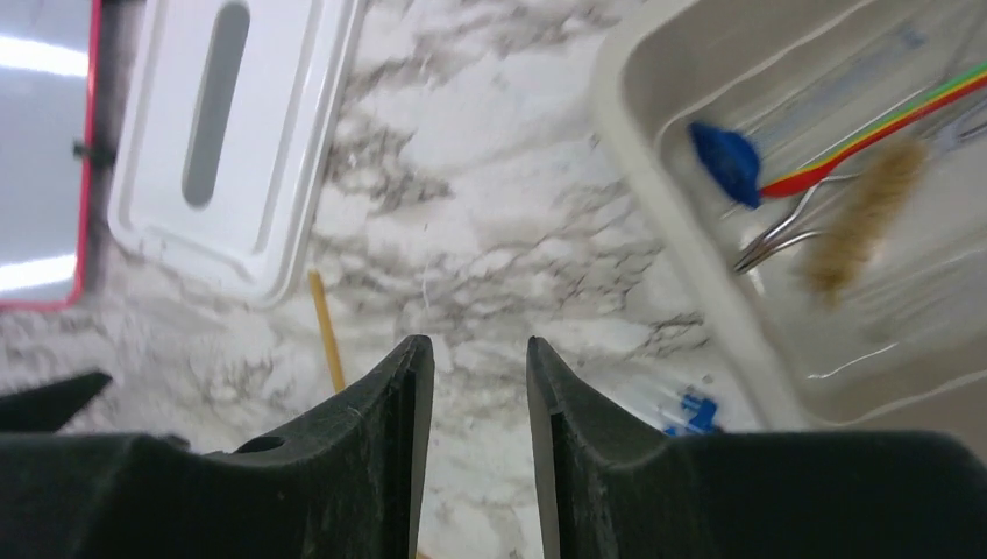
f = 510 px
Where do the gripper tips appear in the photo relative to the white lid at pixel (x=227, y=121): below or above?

below

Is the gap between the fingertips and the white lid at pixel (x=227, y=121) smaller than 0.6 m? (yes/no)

yes

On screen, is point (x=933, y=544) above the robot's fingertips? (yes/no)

no

